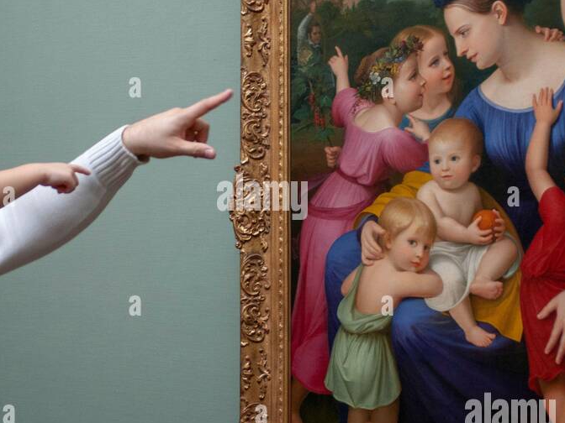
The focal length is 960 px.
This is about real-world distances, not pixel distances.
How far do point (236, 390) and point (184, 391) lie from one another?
189 millimetres

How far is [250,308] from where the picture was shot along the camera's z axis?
289 cm

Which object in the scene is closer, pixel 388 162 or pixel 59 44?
pixel 388 162

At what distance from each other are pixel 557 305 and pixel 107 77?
5.44 ft

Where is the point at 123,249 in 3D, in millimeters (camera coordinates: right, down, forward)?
(-533, 128, 3200)

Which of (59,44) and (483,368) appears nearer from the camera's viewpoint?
(483,368)

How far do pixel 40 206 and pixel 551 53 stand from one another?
1.42 metres

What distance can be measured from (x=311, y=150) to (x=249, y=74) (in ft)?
1.01

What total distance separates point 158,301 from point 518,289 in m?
1.19

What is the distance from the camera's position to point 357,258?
2780mm

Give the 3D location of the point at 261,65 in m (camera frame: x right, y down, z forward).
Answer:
(-0.06, -0.44, 2.90)

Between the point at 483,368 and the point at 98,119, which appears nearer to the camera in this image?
the point at 483,368

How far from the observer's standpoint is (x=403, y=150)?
2720mm

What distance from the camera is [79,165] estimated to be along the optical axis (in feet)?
5.84

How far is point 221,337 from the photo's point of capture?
3032 mm

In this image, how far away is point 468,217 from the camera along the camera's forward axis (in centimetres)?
263

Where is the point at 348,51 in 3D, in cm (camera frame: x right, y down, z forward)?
(19, -46, 280)

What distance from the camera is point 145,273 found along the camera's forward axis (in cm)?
316

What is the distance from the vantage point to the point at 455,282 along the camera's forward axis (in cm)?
264

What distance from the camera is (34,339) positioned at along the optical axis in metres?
3.35

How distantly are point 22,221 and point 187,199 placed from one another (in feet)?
4.16
